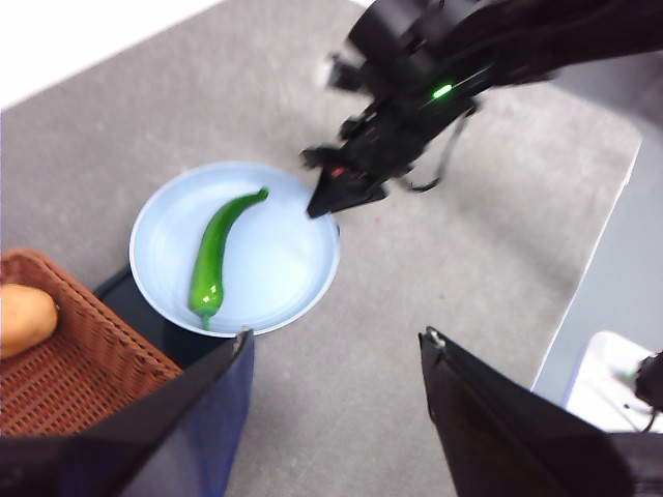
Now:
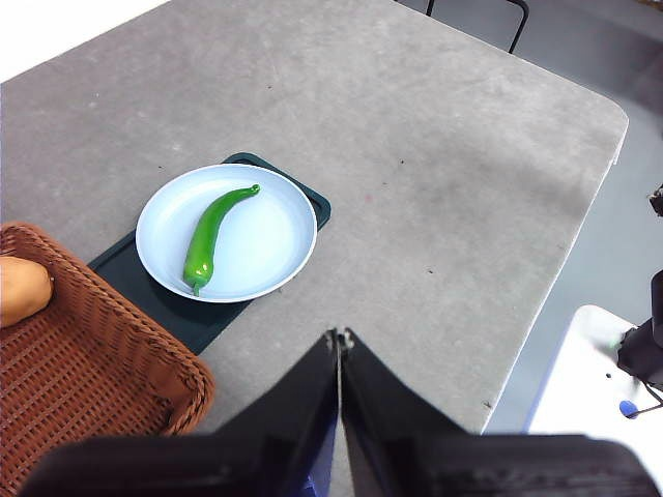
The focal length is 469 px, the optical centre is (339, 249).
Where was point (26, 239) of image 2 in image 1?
[32, 266]
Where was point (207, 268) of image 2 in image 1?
[216, 294]
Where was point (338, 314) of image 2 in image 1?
[347, 342]
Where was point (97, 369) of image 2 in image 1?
[103, 400]
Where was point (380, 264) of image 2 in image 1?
[390, 289]
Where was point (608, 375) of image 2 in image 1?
[626, 405]
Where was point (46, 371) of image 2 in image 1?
[50, 403]
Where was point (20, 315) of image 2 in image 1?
[24, 345]
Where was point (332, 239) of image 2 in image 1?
[341, 263]
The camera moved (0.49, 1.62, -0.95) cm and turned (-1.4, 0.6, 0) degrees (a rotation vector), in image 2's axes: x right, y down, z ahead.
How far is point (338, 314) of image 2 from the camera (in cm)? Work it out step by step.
Match in image 1: (347, 342)
Lens distortion: small
Corrected for the turn = (347, 342) rotated by (1.4, -0.6, 0) degrees = (342, 330)
Shift in y = 330 - 314 = 16 px
Pixels from centre = 330 - 249 = 81 px
Depth = (focal length * move down - pixels from centre * move ahead) / shift = (469 * 1.62 - 81 * (-0.95)) / 16 = (759.78 - (-76.95)) / 16 = 836.73 / 16 = 52.3 cm
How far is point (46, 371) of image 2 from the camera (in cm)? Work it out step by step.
Match in image 1: (50, 403)
Lens distortion: small
Corrected for the turn = (50, 403) rotated by (1.4, -0.6, 0) degrees = (45, 391)
Shift in y = 391 - 371 = 20 px
Pixels from centre = 391 - 249 = 142 px
Depth = (focal length * move down - pixels from centre * move ahead) / shift = (469 * 1.62 - 142 * (-0.95)) / 20 = (759.78 - (-134.9)) / 20 = 894.68 / 20 = 44.7 cm
